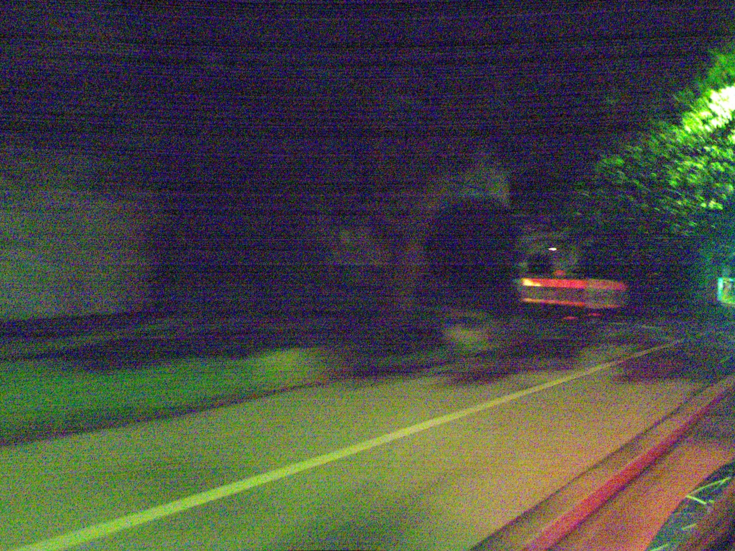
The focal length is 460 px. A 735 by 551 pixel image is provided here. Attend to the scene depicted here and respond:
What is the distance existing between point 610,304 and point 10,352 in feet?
54.0

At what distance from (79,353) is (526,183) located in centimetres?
1550

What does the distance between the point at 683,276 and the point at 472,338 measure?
39.3ft

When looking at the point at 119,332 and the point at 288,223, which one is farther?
the point at 288,223

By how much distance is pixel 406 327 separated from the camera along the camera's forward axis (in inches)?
380

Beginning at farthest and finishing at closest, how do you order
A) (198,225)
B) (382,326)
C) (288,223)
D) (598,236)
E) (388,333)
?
(598,236)
(288,223)
(198,225)
(382,326)
(388,333)

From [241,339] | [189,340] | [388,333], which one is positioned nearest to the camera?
[189,340]

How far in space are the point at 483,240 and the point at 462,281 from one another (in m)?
2.09

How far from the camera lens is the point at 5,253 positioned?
32.8 feet

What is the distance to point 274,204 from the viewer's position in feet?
41.1

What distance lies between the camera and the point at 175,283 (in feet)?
34.7

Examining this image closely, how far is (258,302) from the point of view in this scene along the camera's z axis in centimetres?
1208

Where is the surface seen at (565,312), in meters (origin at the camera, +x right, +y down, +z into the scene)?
(5.78, 1.05, 13.90)

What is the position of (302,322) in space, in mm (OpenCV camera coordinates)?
(-1544, 1063, 10625)

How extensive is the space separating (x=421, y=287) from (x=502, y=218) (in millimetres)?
4857

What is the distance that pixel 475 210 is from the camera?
20.6 meters

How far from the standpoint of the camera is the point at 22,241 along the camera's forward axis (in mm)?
10202

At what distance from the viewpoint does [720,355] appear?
8.31 m

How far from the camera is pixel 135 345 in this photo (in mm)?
7377

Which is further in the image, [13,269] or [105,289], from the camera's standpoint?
[105,289]

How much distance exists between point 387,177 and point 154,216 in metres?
7.07

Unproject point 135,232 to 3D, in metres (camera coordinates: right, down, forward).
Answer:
(-6.44, -1.16, 12.21)
